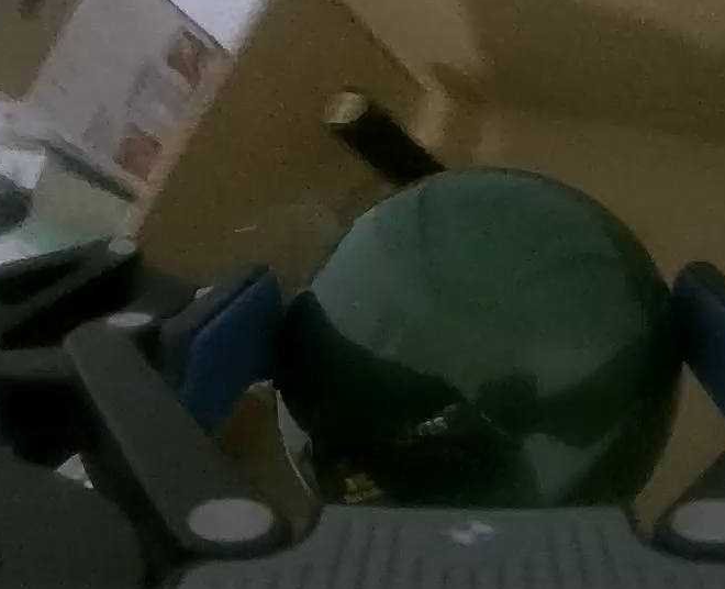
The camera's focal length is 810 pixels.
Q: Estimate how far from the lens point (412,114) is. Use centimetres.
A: 40.1 centimetres.
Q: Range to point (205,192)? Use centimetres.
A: I'd estimate 34.8 centimetres.
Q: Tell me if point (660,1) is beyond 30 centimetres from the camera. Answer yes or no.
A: no
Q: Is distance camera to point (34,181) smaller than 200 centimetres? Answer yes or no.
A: yes
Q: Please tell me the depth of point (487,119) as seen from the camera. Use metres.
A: Roughly 0.394 metres.
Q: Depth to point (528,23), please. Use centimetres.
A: 29.7 centimetres or so.
